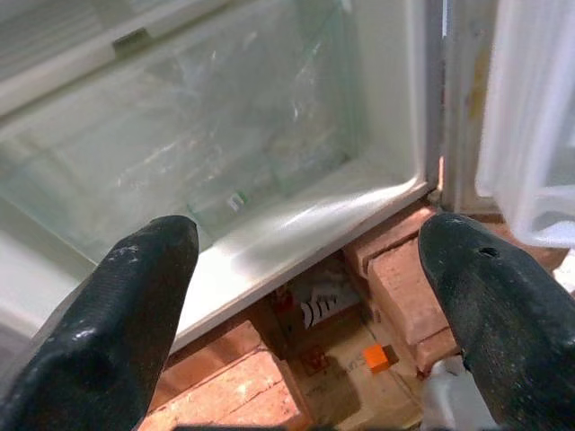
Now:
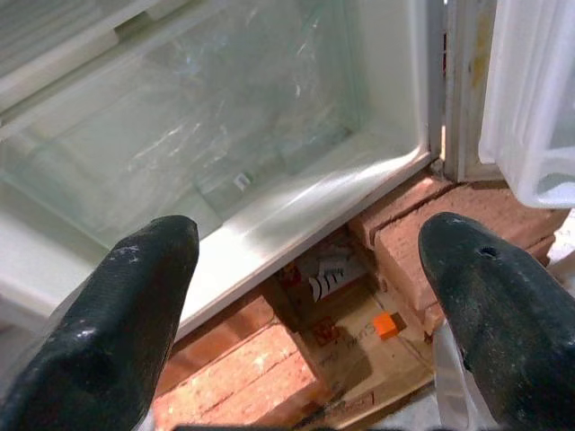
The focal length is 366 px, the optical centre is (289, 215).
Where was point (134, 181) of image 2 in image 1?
[125, 196]
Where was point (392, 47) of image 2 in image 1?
[391, 76]
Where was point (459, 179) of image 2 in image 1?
[456, 211]
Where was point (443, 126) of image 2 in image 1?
[441, 157]
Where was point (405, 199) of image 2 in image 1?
[401, 229]
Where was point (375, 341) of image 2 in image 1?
[365, 374]
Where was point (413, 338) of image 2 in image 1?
[405, 374]
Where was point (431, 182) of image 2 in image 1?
[428, 213]
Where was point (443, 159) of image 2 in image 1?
[440, 190]
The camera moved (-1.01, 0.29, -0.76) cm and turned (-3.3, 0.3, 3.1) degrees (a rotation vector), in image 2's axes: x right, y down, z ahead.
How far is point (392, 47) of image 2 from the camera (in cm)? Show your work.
In image 1: (391, 76)
Lens distortion: small
Without the rotation = (391, 76) rotated by (3.3, -0.3, -3.1) degrees = (383, 46)
Disparity in x = 383 - 392 = -9 px, too small to triangulate
Estimated depth ≈ 36.3 cm
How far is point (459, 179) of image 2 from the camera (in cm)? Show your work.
In image 1: (456, 211)
Lens distortion: small
Without the rotation = (456, 211) rotated by (3.3, -0.3, -3.1) degrees = (453, 181)
Disparity in x = 453 - 459 = -6 px, too small to triangulate
Estimated depth ≈ 41.0 cm
